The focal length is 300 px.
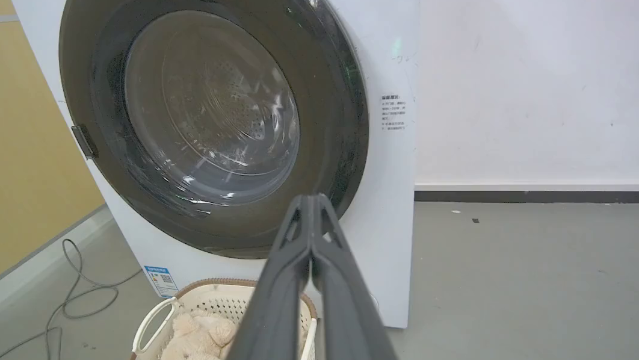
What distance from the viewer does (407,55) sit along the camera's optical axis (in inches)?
14.15

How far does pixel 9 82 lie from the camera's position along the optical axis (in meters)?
0.83

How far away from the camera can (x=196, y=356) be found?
1.530 feet

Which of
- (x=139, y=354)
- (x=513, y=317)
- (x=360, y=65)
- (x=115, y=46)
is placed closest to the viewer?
(x=360, y=65)

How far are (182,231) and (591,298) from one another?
2.923 ft

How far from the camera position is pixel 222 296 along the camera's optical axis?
0.61 meters

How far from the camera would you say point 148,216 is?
0.55 metres

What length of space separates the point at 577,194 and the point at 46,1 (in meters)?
1.35

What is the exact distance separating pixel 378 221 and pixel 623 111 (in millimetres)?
821

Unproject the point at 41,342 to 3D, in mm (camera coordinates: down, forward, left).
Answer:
(423, 683, 722)

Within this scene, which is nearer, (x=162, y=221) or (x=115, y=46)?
(x=115, y=46)

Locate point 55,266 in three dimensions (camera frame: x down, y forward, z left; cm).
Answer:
(30.6, 96.0, 93.5)

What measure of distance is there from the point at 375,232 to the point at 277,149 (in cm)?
22.0

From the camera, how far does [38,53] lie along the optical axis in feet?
1.51

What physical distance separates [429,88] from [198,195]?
0.69m

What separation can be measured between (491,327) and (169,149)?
75.0 centimetres

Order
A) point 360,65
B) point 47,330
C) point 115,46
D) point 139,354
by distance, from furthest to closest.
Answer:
point 47,330
point 139,354
point 115,46
point 360,65

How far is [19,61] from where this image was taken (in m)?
0.86

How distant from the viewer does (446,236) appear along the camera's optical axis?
2.876 feet

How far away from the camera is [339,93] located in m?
0.36

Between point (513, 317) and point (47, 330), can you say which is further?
point (47, 330)

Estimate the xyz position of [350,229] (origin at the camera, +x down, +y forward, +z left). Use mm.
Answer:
(85, 502, -53)

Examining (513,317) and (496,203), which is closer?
(513,317)
